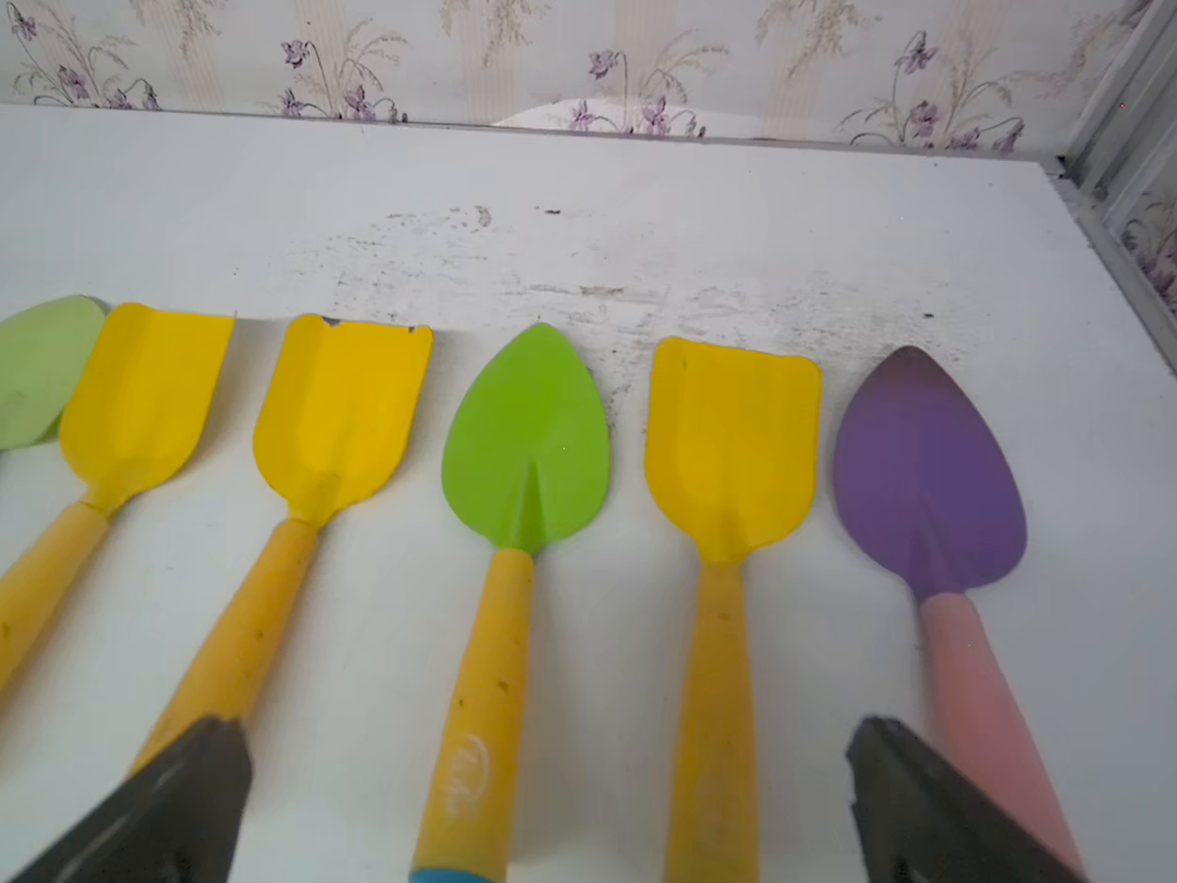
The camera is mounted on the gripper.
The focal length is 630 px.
* **d(the yellow blade at (737, 404), the bright green shovel at (524, 474)) (m):** 0.104
* **the yellow blade at (737, 404) grasp width (m):** 0.075
* **the purple plastic toy shovel at (926, 490) / the yellow shovel at (135, 415) distance (m):** 0.360
